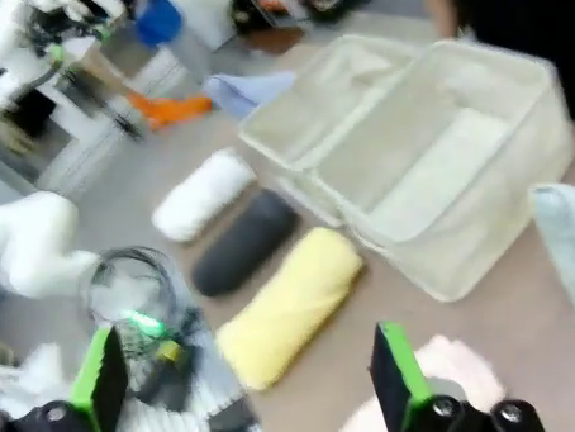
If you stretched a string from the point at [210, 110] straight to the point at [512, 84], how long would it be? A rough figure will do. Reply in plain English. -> The distance is about 123 inches.
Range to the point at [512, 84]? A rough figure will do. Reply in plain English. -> Looks like 21 inches.
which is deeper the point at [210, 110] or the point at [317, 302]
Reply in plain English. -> I think the point at [210, 110].
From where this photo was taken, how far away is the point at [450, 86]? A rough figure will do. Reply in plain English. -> 25 inches.
